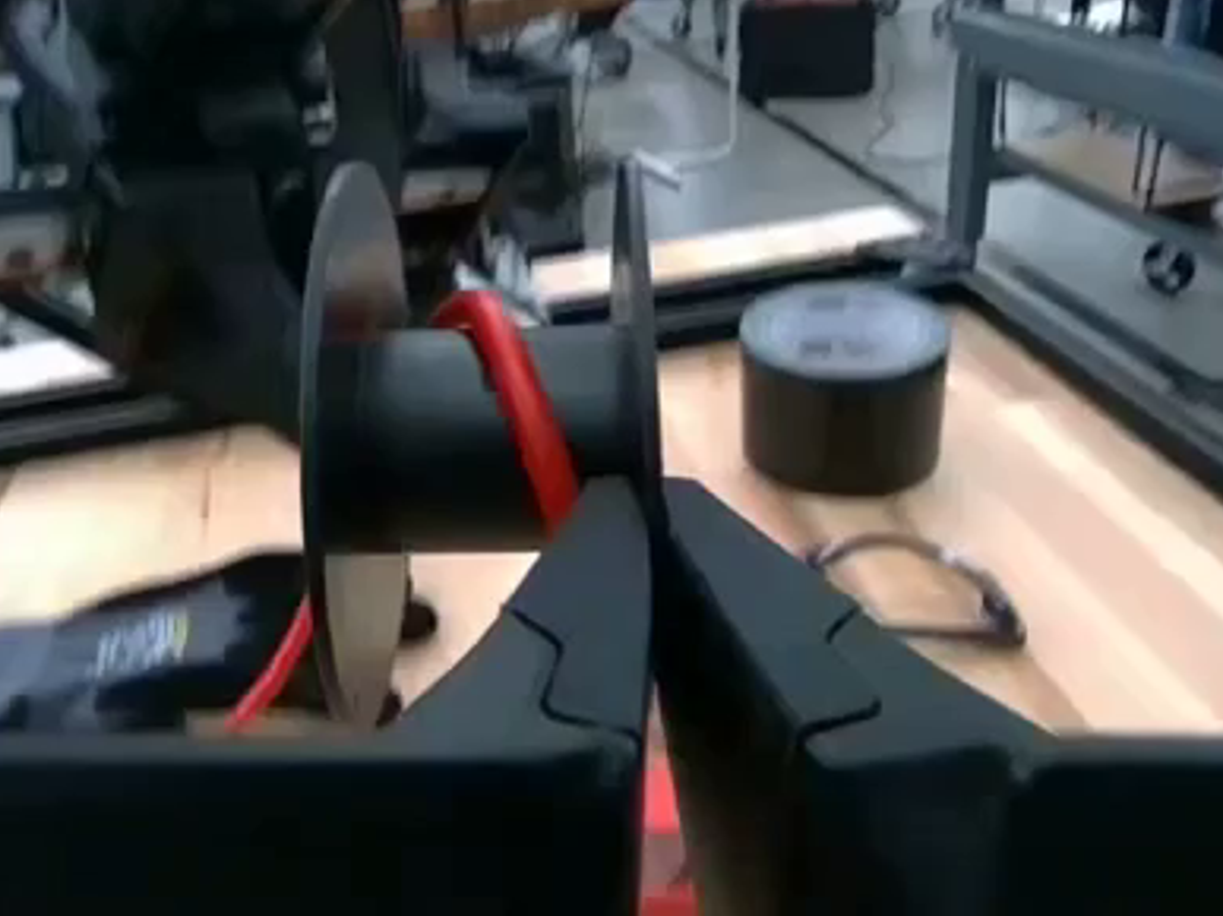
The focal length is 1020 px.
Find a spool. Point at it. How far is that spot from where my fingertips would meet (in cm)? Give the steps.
Where the fingertips would meet: pixel (648, 519), depth ≈ 10.9 cm
Spool: pixel (845, 339), depth ≈ 52.8 cm
Ahead = object depth - fingertip depth = 52.8 - 10.9 = 41.9 cm
Right of the fingertips ≈ 14.3 cm
Down from the fingertips ≈ -2.1 cm
Total distance = √(ahead² + right² + down²) = √(41.9² + 14.3² + (-2.1)²) = 44.3 cm
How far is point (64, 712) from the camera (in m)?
0.414
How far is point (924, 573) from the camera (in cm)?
47.1
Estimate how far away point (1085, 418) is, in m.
0.567
